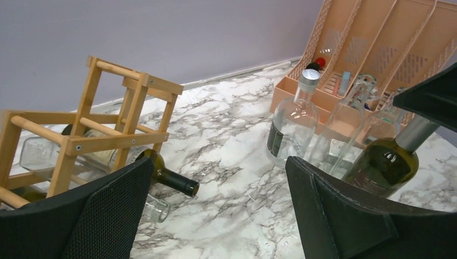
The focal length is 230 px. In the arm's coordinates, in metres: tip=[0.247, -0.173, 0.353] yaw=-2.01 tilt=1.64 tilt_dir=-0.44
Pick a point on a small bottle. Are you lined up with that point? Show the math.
Small bottle: pixel (343, 125)
Where the gripper would land if lowered straight down: below the picture
Offset right in the picture ≈ 0.223 m
Offset up in the picture ≈ 0.210 m
Picture right, in the arm's axes = (cos(yaw), sin(yaw)) = (cos(-2.01), sin(-2.01)) = (-0.425, -0.905)
Picture up, in the arm's axes = (-sin(yaw), cos(yaw)) = (0.905, -0.425)
Move = offset right × picture right + offset up × picture up = 0.223 × (-0.425, -0.905) + 0.210 × (0.905, -0.425) = (0.095, -0.291) m
Goal = tip + move = (0.247, -0.173) + (0.095, -0.291) = (0.342, -0.464) m
Length of the move = √(0.095² + (-0.291)²) = 0.306 m
Lined up (within 0.02 m)? 0.306 ≥ 0.02, so no
